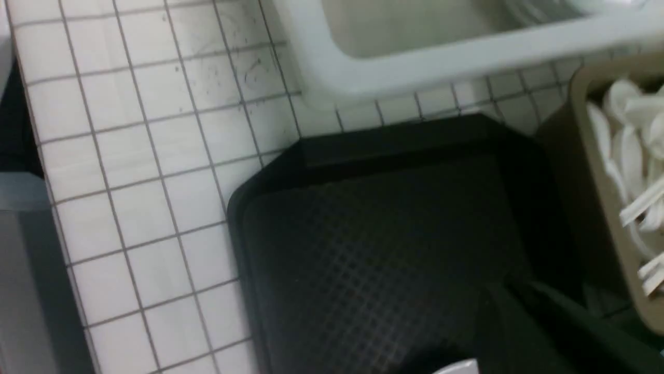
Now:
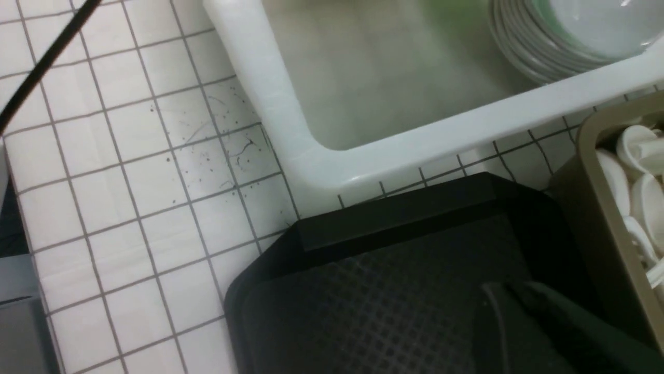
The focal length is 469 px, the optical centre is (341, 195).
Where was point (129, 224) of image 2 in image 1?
[136, 127]
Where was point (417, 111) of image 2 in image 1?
[420, 49]
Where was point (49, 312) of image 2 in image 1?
[54, 203]
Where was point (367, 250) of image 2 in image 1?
[363, 174]
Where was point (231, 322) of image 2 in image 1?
[232, 227]
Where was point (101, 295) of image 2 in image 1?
[107, 190]
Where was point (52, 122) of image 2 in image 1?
[63, 19]
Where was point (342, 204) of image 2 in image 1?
[342, 129]
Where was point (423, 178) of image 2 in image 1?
[420, 113]
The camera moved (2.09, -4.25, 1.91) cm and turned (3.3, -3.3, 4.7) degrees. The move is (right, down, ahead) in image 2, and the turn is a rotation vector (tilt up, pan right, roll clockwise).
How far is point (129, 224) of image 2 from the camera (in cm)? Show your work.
Match in image 1: (136, 127)
Lens distortion: small
With the camera's turn undone = (136, 127) rotated by (-3.3, 3.3, -4.7) degrees = (165, 171)
Shift in y = 171 − 224 = -53 px
Pixels from centre = 171 − 195 = -24 px
Depth = (focal length × move down − pixels from centre × move ahead) ÷ shift = (469 × (-4.25) − (-24) × 1.91) ÷ (-53) = (-1993.25 − (-45.84)) ÷ (-53) = -1947.41 ÷ (-53) = 36.7 cm
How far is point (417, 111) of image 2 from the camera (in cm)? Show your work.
Match in image 1: (420, 49)
Lens distortion: small
With the camera's turn undone = (420, 49) rotated by (-3.3, 3.3, -4.7) degrees = (435, 70)
Shift in y = 70 − 111 = -41 px
Pixels from centre = 70 − 195 = -125 px
Depth = (focal length × move down − pixels from centre × move ahead) ÷ shift = (469 × (-4.25) − (-125) × 1.91) ÷ (-41) = (-1993.25 − (-238.75)) ÷ (-41) = -1754.5 ÷ (-41) = 42.8 cm
